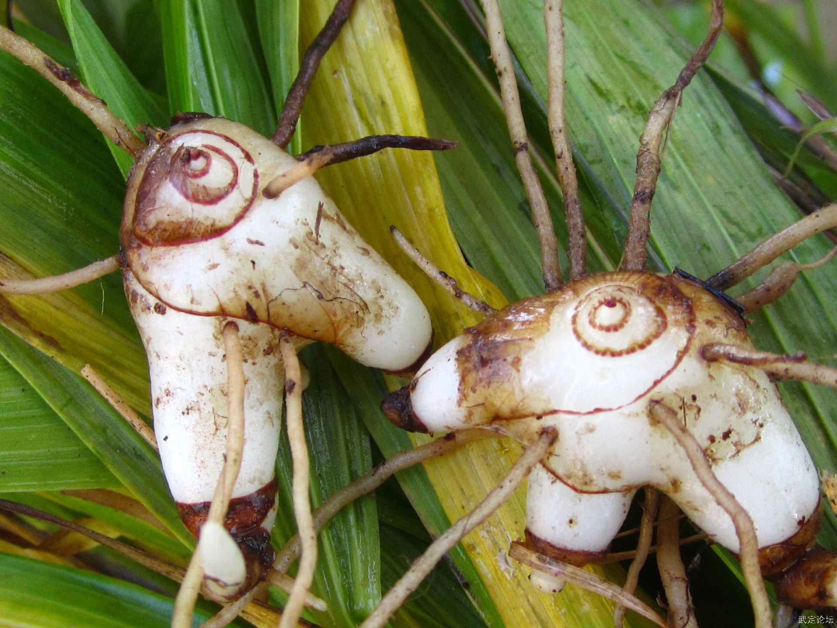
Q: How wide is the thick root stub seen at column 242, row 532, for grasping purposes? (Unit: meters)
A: 0.010
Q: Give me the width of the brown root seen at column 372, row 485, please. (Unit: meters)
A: 0.002
